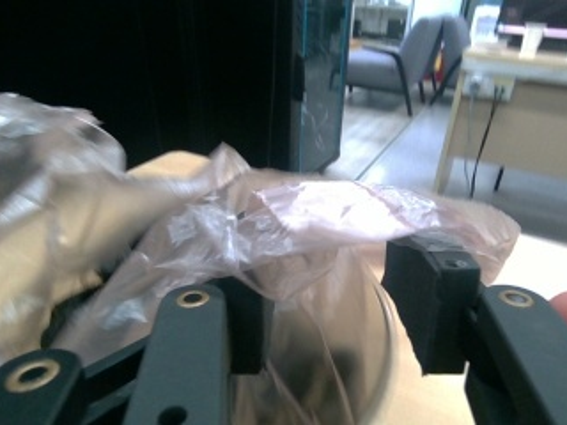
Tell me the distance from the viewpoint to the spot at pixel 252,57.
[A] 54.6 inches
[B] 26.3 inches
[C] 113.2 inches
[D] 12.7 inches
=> A
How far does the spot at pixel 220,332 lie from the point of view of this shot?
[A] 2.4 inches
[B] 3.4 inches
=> A
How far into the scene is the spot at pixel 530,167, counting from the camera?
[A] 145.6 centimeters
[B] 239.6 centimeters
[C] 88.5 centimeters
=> A
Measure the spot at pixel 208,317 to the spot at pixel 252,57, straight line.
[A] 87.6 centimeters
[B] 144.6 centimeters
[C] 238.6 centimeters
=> B
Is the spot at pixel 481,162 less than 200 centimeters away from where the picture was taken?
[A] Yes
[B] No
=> A
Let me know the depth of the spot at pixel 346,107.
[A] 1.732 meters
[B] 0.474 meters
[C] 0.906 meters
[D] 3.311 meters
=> D
